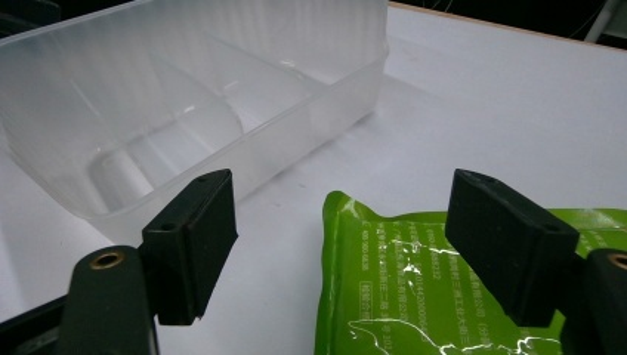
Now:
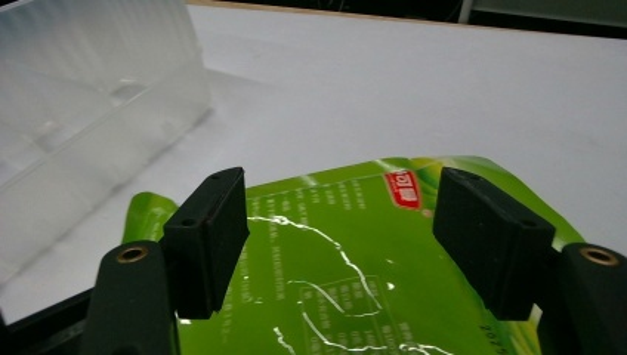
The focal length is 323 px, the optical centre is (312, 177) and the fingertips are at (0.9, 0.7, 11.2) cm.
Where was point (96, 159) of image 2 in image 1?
[279, 145]
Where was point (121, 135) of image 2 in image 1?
[304, 125]
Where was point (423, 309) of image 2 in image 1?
out of view
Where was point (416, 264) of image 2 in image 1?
out of view
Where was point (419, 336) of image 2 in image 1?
out of view
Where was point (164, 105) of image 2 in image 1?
[344, 102]
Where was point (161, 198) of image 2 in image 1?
[351, 201]
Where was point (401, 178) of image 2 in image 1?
out of view
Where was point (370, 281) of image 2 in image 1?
out of view
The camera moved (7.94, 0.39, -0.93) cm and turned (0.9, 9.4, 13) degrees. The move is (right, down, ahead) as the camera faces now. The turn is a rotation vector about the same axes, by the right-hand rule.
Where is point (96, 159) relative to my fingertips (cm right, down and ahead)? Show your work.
Match in image 1: (279, 145)
Lens distortion: small
Without the rotation = (279, 145) rotated by (-0.9, -9.4, -13) degrees = (218, 164)
Disparity in x = 218 - 96 = 122 px
Pixels from centre = 218 - 312 = -94 px
Depth = (focal length * move right - pixels from centre * move ahead) / disparity = (323 * 7.94 - (-94) * (-0.93)) / 122 = (2564.62 - 87.42) / 122 = 2477.2 / 122 = 20.3 cm
Right of the camera: about -13.8 cm
Down from the camera: about -1.2 cm
Offset = (right, down, depth) - fingertips = (-13.8, -1.2, 20.3) - (0.9, 0.7, 11.2) = (-14.7, -1.9, 9.1) cm
If I closed now, would that point be between the fingertips? no
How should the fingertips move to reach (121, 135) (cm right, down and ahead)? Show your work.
Match in image 1: (304, 125)
Lens distortion: small
Without the rotation = (304, 125) rotated by (-0.9, -9.4, -13) degrees = (240, 138)
Disparity in x = 240 - 121 = 119 px
Pixels from centre = 240 - 312 = -72 px
Depth = (focal length * move right - pixels from centre * move ahead) / disparity = (323 * 7.94 - (-72) * (-0.93)) / 119 = (2564.62 - 66.96) / 119 = 2497.66 / 119 = 21.0 cm
Right of the camera = (x - centre x) * depth / focal length = (121 - 312) * 21.0 / 323 = -12.4 cm
Down from the camera = (y - centre y) * depth / focal length = (135 - 177) * 21.0 / 323 = -2.7 cm
Offset = (right, down, depth) - fingertips = (-12.4, -2.7, 21.0) - (0.9, 0.7, 11.2) = (-13.3, -3.4, 9.8) cm
If I closed now, would that point be between the fingertips? no
